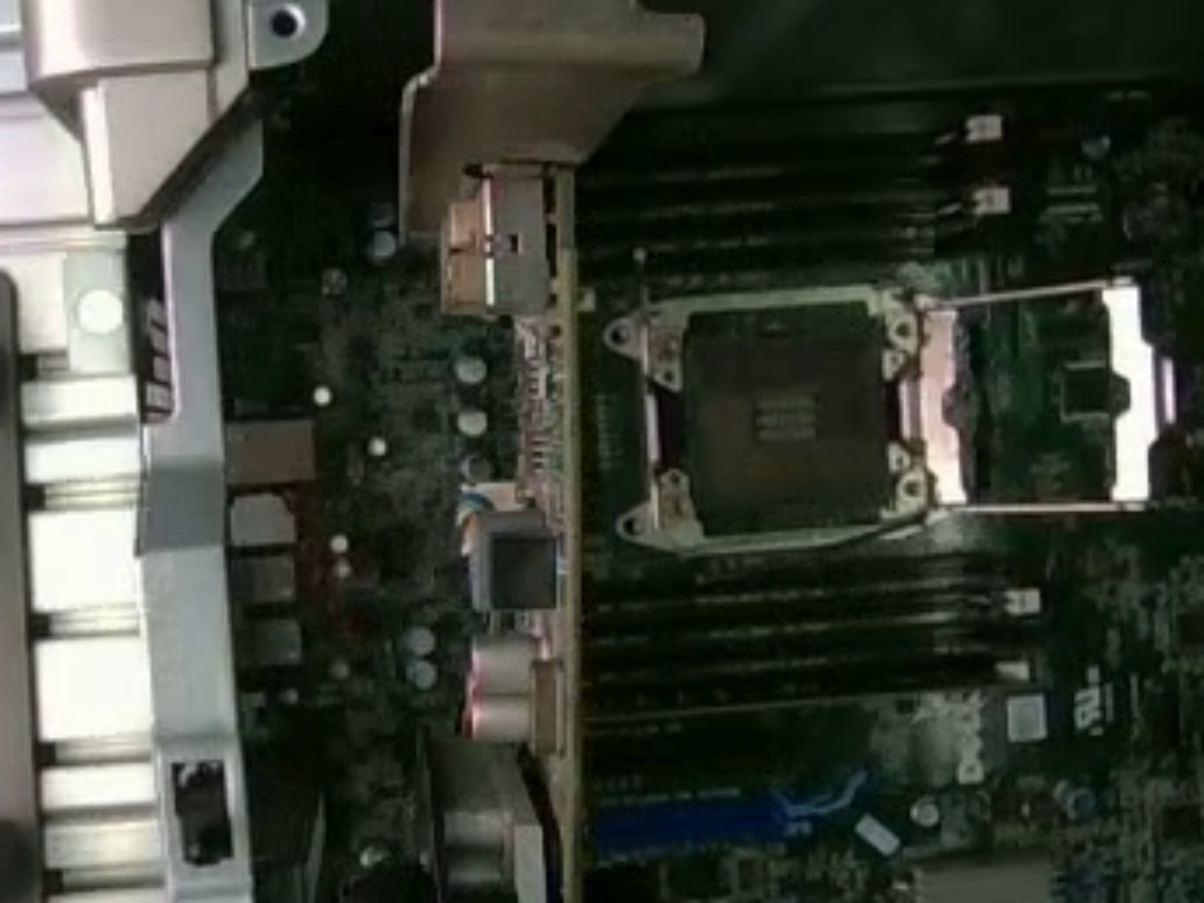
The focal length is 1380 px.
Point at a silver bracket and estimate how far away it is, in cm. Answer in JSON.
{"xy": [544, 54], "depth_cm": 13.1}
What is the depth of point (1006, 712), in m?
0.415
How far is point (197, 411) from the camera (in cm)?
27.2
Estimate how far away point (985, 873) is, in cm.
41.1
